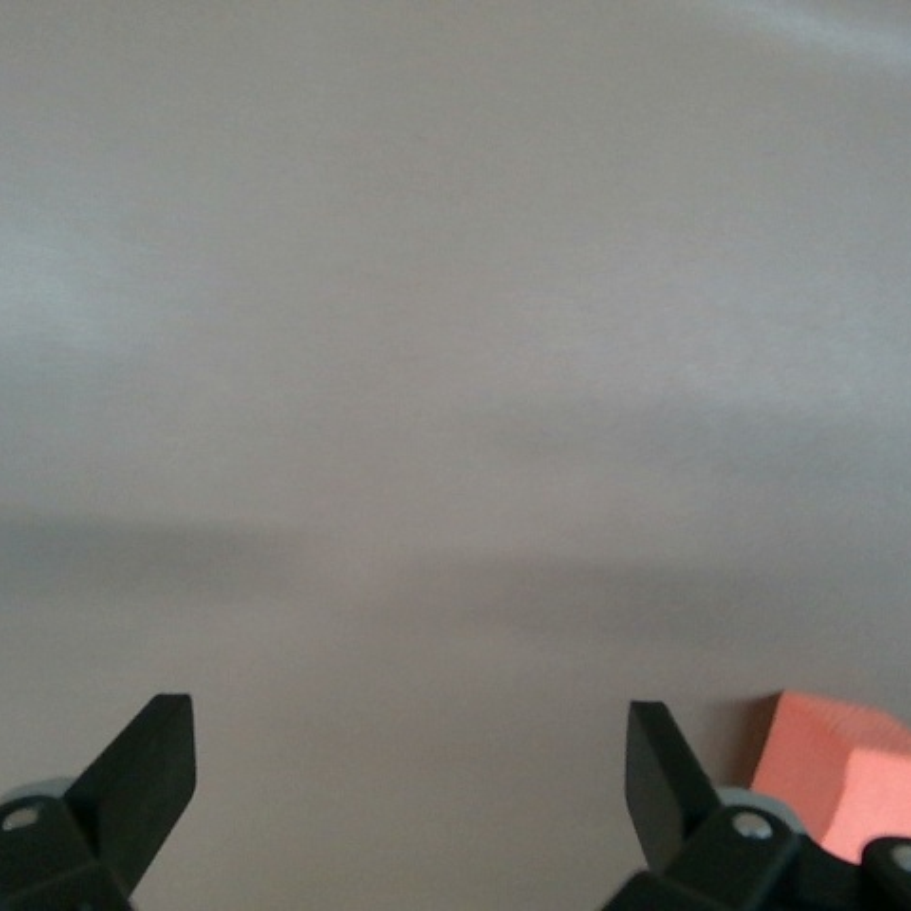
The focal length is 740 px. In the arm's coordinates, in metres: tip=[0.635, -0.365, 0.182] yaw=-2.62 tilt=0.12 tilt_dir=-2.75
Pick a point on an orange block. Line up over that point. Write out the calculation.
Orange block: at (862, 779)
Where the gripper would land: (391, 556)
Error right in the image ≈ 0.204 m
Error up in the image ≈ -0.097 m
Image right, in the arm's axes = (cos(yaw), sin(yaw)) = (cos(-2.62), sin(-2.62)) = (-0.867, -0.498)
Image up, in the arm's axes = (-sin(yaw), cos(yaw)) = (0.498, -0.867)
Move = error right × image right + error up × image up = 0.204 × (-0.867, -0.498) + (-0.097) × (0.498, -0.867) = (-0.225, -0.017) m
New position = tip + move = (0.635, -0.365) + (-0.225, -0.017) = (0.410, -0.382) m
Length of the move = √((-0.225)² + (-0.017)²) = 0.226 m
Lined up to begin with (within 0.02 m)? 0.226 ≥ 0.02, so no
